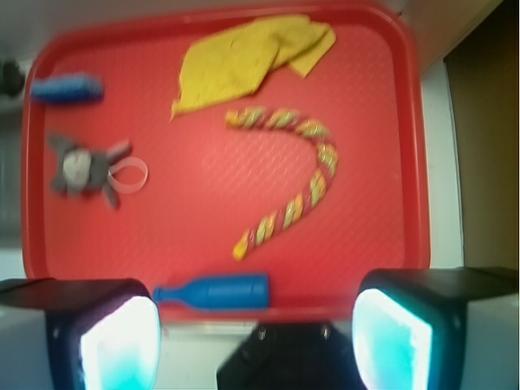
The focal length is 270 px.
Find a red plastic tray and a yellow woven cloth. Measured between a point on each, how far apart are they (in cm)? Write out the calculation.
Red plastic tray: pixel (217, 178), depth ≈ 26.7 cm
Yellow woven cloth: pixel (226, 65), depth ≈ 26.0 cm
Difference in the image plane ≈ 11.1 cm
Depth difference = 26.7 − 26.0 = 0.7 cm
Distance = √(difference in the image plane² + depth difference²) = √(11.1² + 0.7²) = 11.1 cm
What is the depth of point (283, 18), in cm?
24.1
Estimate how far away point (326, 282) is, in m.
0.254
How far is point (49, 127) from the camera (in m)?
0.288
